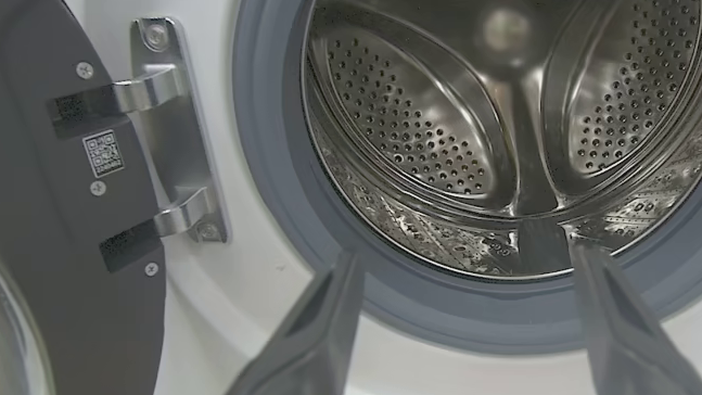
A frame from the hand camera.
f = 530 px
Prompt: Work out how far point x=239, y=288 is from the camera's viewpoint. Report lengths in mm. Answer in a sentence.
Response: In this image, the depth of point x=239, y=288 is roughly 408 mm.

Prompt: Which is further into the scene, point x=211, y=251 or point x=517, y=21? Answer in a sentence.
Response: As for point x=211, y=251 and point x=517, y=21, the farther away is point x=517, y=21.

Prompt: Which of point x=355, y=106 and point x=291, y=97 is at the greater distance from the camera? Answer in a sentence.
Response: Comparing point x=355, y=106 with point x=291, y=97, the object at greater depth is point x=355, y=106.

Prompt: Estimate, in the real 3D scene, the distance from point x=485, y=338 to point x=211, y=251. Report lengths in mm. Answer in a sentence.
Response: In the real scene, point x=485, y=338 and point x=211, y=251 are separated by 202 mm, point to point.

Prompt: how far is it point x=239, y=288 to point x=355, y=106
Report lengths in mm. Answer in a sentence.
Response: As the crow flies, point x=239, y=288 to point x=355, y=106 is 386 mm.

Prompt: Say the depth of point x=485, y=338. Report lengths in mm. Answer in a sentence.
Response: The camera is separated from point x=485, y=338 by 379 mm.

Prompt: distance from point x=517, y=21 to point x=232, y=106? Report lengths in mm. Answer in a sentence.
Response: The Euclidean distance from point x=517, y=21 to point x=232, y=106 measures 417 mm.

